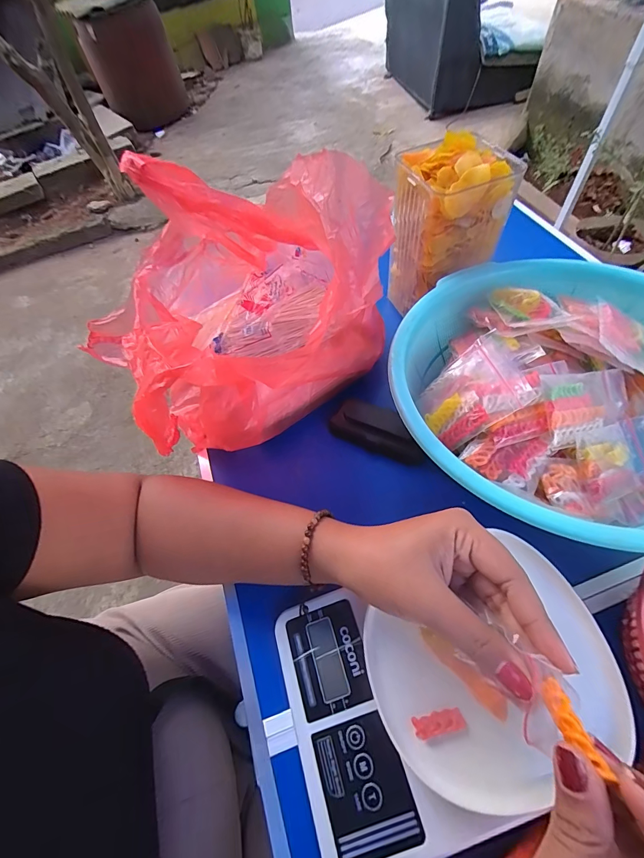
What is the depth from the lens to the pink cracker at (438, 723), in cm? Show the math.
Opposite edges: (414, 732), (464, 718)
True span across the line of sight: about 3.3 cm
Span in pixels = sqrt((464 - 414)^2 + (732 - 718)^2) = 52 px
Focal length: about 360 px
Distance = focal length * true span / span in pixels = 360 * 3.3 / 52 = 22.8 cm
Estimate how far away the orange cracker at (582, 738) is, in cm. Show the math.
Opposite edges: (544, 679), (610, 784)
True span across the line of sight: about 5.6 cm
Span in pixels = sqrt((610 - 544)^2 + (784 - 679)^2) = 124 px
Distance = focal length * true span / span in pixels = 360 * 5.6 / 124 = 16.3 cm
